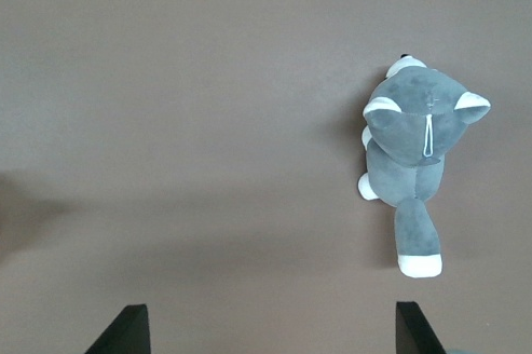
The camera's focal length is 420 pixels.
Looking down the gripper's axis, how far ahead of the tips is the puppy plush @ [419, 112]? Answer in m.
Approx. 0.295 meters.

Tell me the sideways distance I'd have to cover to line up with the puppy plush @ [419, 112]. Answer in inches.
Right by 5.6 inches.

